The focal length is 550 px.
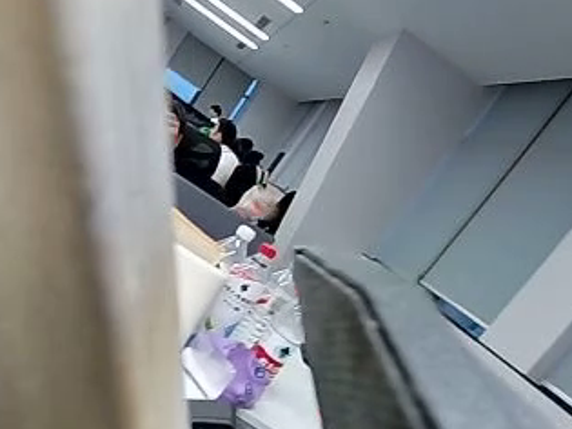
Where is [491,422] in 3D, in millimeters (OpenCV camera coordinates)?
(21, 21, 59)

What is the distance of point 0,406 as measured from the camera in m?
0.049

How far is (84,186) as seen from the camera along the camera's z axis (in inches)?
1.82

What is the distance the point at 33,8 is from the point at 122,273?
0.93 inches

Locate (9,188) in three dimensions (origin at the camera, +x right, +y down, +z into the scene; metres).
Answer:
(-0.024, -0.002, 0.044)

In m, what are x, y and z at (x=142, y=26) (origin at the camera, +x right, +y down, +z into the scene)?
(-0.015, -0.020, 0.058)

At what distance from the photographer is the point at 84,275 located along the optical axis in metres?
0.047

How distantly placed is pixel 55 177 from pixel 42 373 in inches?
0.76

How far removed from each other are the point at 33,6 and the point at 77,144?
0.011 metres

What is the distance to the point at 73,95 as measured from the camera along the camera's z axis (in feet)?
0.141

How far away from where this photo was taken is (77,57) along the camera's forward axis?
0.043m

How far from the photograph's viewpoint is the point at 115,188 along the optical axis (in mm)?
50

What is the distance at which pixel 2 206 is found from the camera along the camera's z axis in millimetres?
45

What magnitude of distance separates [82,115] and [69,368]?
0.024 m

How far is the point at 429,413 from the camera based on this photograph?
0.059m

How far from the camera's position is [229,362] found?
33.29 inches
